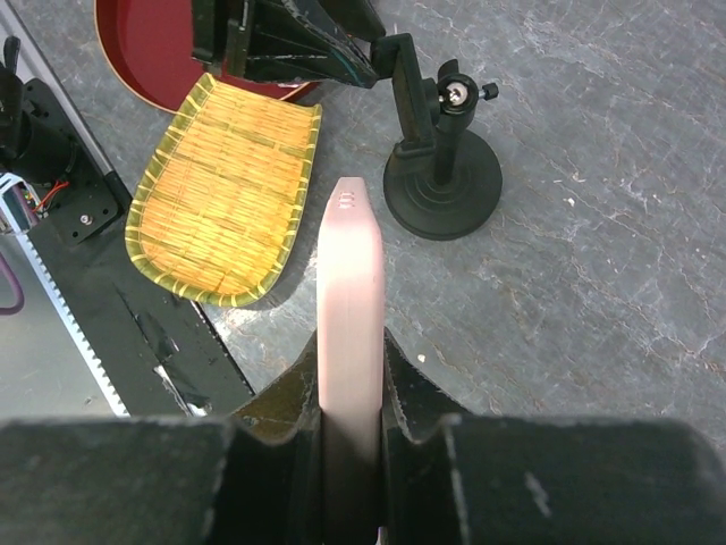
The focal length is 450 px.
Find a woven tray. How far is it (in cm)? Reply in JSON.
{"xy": [227, 187], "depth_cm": 44.7}
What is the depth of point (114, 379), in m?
0.443
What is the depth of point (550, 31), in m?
0.441
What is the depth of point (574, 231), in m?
0.413
